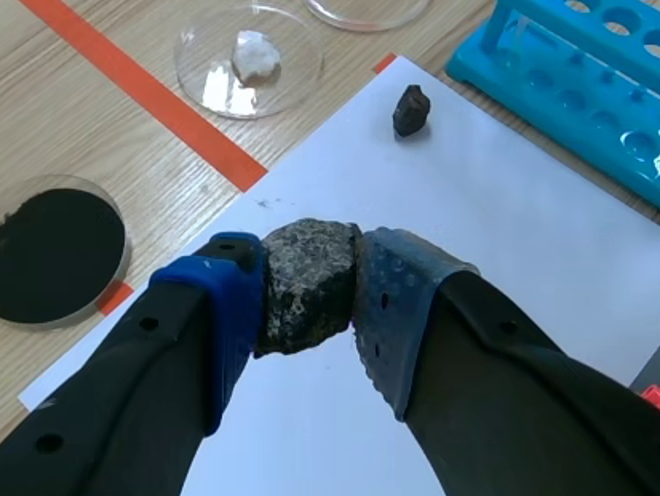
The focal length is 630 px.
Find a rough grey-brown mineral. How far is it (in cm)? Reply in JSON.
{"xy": [307, 282], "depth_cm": 13.6}
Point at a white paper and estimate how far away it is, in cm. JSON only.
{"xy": [552, 250], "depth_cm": 32.4}
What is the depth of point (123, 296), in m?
0.33
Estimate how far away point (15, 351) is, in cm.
31.5
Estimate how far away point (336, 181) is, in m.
0.35
